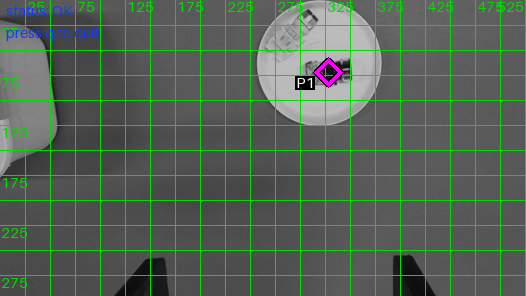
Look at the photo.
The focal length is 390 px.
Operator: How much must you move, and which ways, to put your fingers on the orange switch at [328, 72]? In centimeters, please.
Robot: The fingertips will meet the orange switch at [328, 72] after a gripper-frame move of 4.9 centimeters to the right, 8.9 centimeters up and 41.8 centimeters forward.
